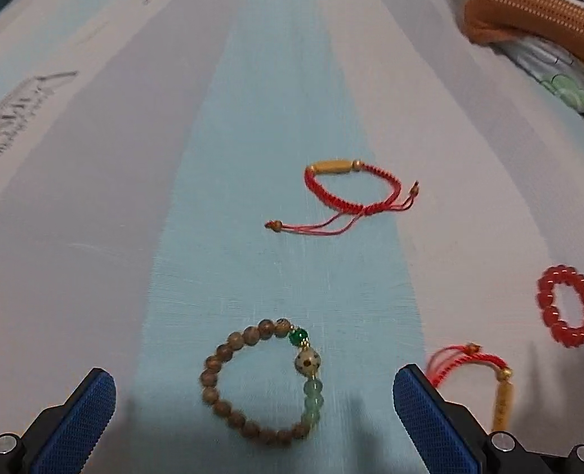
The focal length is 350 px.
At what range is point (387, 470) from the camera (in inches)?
5.14

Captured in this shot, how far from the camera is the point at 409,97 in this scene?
353mm

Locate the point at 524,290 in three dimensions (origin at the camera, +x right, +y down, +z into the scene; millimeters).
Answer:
(168, 32, 206)

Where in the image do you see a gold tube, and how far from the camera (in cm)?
(334, 166), 24.5 cm

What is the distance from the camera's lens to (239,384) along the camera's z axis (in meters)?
0.15

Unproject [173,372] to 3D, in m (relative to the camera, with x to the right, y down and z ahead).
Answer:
(-0.055, 0.063, 0.146)

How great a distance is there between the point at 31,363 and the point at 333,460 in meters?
0.16

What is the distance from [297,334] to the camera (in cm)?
16.2

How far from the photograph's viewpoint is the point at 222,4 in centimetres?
50.3

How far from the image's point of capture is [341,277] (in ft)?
0.62

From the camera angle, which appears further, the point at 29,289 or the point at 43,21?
the point at 43,21

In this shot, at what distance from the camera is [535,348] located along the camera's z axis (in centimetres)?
18.0

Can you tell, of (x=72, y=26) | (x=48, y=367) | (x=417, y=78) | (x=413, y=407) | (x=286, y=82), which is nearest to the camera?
(x=413, y=407)

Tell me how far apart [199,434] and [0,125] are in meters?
0.38

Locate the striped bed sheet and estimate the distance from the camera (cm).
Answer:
[272,76], 33.6 cm

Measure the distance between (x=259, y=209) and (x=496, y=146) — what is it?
0.918ft

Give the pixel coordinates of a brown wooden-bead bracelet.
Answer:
(263, 389)

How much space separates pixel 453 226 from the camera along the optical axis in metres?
0.23

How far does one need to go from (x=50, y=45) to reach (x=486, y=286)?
660 millimetres
